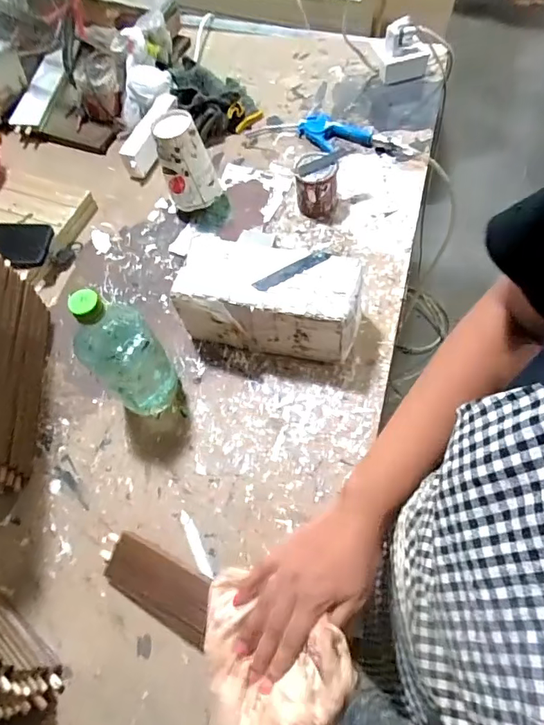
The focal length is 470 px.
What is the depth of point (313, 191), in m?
0.70
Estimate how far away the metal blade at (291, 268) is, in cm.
56.7
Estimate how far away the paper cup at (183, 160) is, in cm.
73.4
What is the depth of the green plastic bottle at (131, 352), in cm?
54.1
